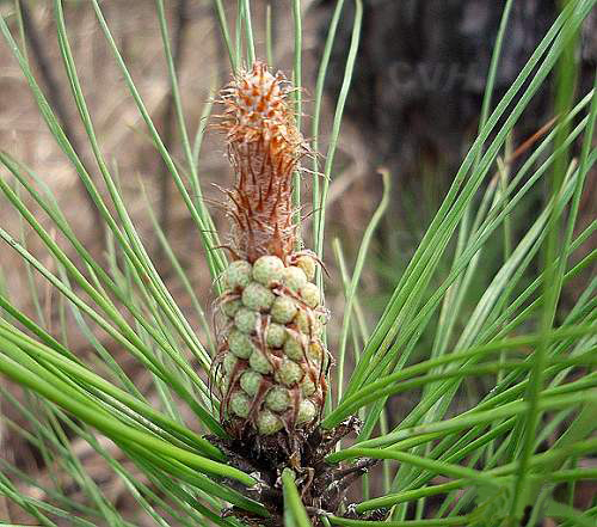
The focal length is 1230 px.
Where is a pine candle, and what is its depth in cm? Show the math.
Position in the image: (268, 270)
Endpoints: (257, 62), (275, 431)
Apparent size = √((275 − 257)² + (431 − 62)²) = 369 px
Physical size ≈ 5.6 cm
Depth = focal length × physical size ÷ apparent size = 1230 × 5.6 ÷ 369 = 18.7 cm
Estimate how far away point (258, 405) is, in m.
0.187
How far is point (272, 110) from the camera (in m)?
0.182
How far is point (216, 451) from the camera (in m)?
0.195
